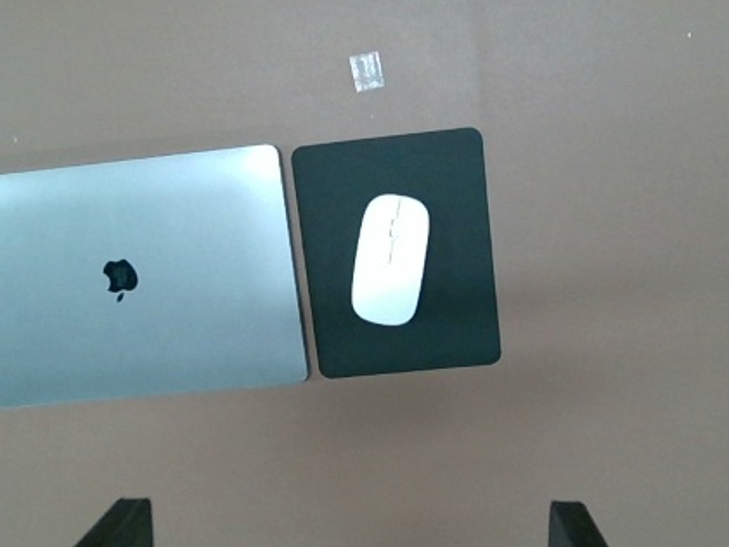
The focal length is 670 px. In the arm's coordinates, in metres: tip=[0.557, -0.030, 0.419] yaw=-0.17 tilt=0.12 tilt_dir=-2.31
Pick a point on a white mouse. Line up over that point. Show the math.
White mouse: at (392, 248)
Where the gripper would land: (414, 244)
Gap right in the image ~ -0.020 m
Gap up in the image ~ -0.003 m
Image right, in the arm's axes = (cos(yaw), sin(yaw)) = (cos(-0.17), sin(-0.17)) = (0.986, -0.169)
Image up, in the arm's axes = (-sin(yaw), cos(yaw)) = (0.169, 0.986)
Move = gap right * image right + gap up * image up = -0.020 * (0.986, -0.169) + (-0.003) * (0.169, 0.986) = (-0.020, 0.000) m
Target = tip + move = (0.557, -0.030) + (-0.020, 0.000) = (0.537, -0.030) m
Length of the move = sqrt((-0.020)**2 + 0.000**2) = 0.02000 m
Lined up before moving (within 0.02 m)? 0.02000 >= 0.02, so no
